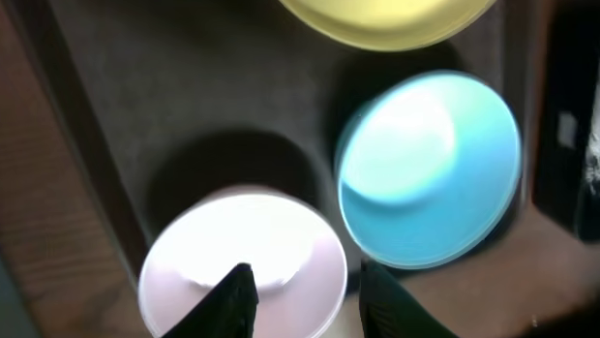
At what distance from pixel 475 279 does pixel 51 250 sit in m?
0.336

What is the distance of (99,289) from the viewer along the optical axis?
0.708 feet

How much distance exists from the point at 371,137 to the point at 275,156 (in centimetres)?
6.8

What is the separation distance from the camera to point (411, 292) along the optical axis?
0.275 m

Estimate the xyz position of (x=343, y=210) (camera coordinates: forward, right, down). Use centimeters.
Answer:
(18.9, 2.6, 2.5)

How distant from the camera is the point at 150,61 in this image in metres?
0.179

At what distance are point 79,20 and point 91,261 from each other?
0.490 feet

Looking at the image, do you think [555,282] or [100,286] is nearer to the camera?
[100,286]

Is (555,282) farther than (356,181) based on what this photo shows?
Yes

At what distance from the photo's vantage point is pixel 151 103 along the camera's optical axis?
7.33 inches

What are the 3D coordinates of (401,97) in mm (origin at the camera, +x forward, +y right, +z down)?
(212, 69, -49)

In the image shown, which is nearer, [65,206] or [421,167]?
[65,206]

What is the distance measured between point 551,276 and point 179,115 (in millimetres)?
367

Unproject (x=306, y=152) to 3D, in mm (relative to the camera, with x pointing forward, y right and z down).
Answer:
(215, 4, -11)

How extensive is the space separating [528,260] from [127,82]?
36.1 cm

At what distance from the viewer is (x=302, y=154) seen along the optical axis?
215mm

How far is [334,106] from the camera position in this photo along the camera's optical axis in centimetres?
20.9

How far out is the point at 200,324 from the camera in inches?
2.39

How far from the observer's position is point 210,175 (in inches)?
8.14

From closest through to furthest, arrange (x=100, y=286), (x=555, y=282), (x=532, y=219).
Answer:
(x=100, y=286)
(x=532, y=219)
(x=555, y=282)

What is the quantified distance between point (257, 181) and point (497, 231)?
0.703 feet

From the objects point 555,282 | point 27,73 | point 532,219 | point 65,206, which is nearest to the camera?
point 27,73

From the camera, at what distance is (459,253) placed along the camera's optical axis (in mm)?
205
